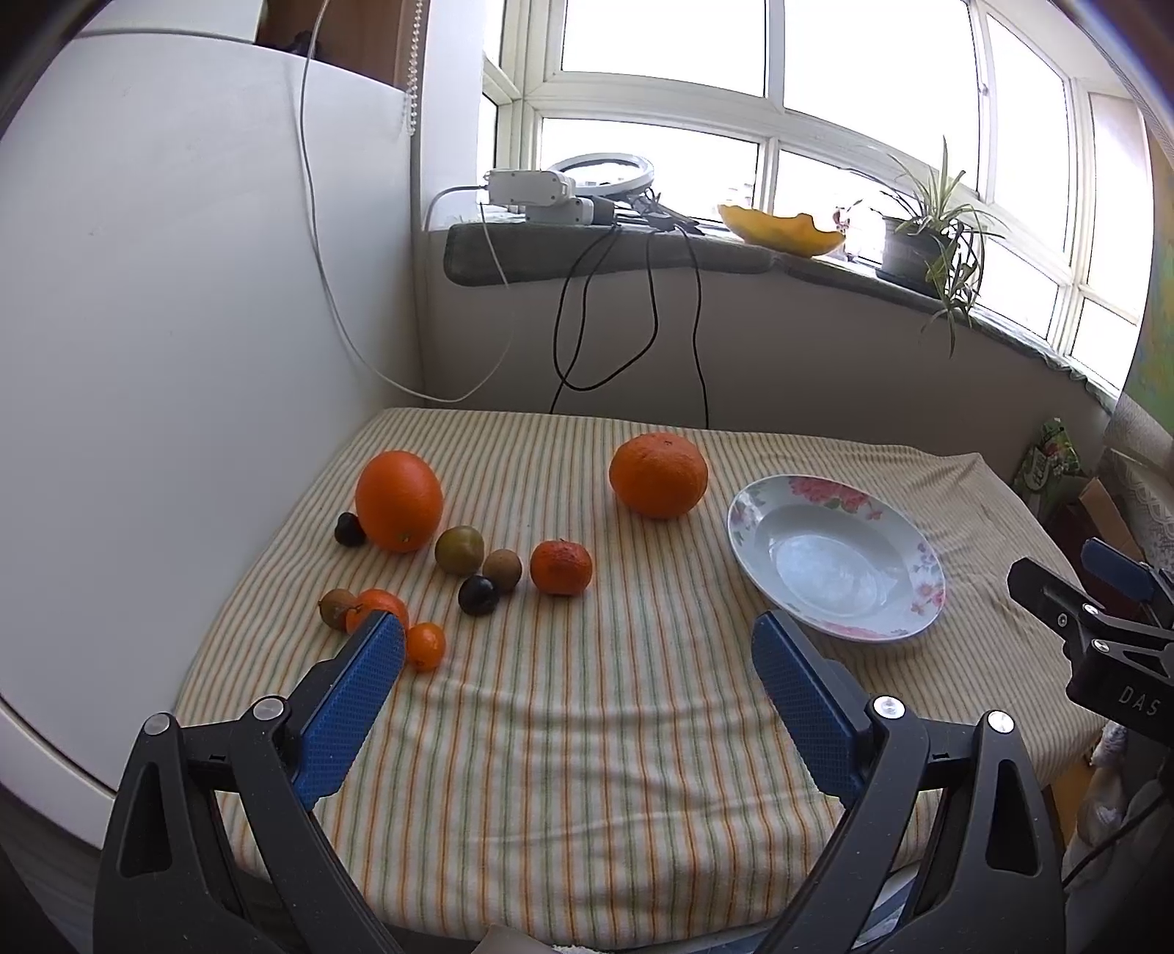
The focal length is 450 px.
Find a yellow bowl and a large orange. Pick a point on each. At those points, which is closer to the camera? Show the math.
Yellow bowl: pixel (797, 233), depth ≈ 46.6 cm
Large orange: pixel (658, 475), depth ≈ 31.7 cm
Depths: 31.7 < 46.6
Answer: large orange
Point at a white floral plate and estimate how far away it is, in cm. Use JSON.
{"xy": [833, 555], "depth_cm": 30.7}
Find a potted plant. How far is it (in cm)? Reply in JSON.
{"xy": [923, 243], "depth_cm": 43.9}
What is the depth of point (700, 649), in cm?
24.3
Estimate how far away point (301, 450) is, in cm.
34.4
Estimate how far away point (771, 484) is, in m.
0.338
